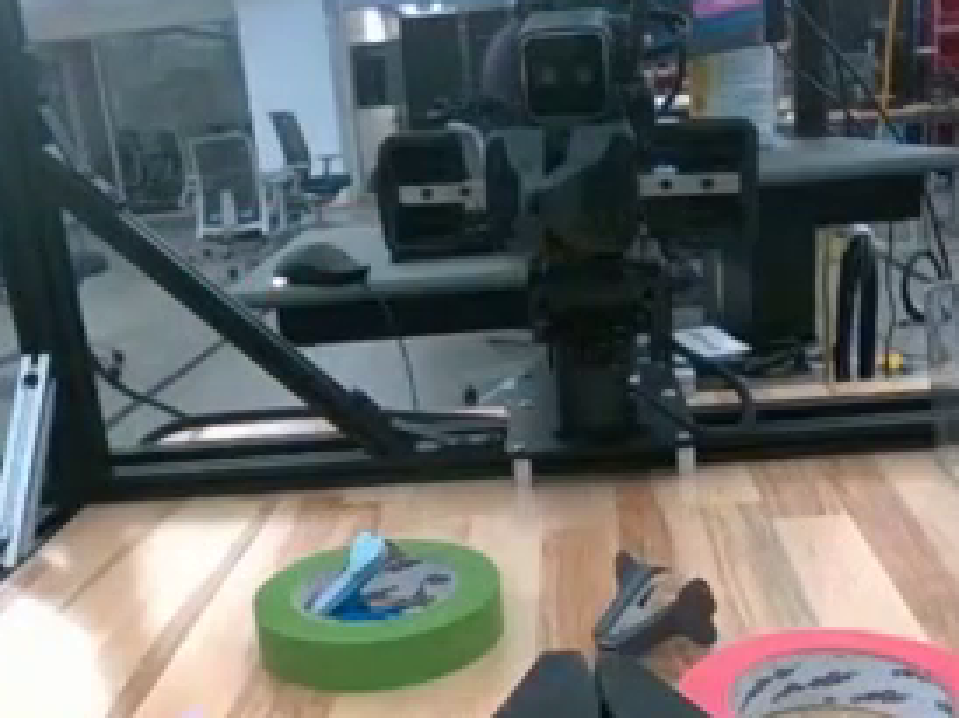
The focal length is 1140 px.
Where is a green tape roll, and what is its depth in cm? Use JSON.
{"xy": [337, 656], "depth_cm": 50.6}
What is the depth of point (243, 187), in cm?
472.6
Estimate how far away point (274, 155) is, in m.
4.706
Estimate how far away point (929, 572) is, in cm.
56.4
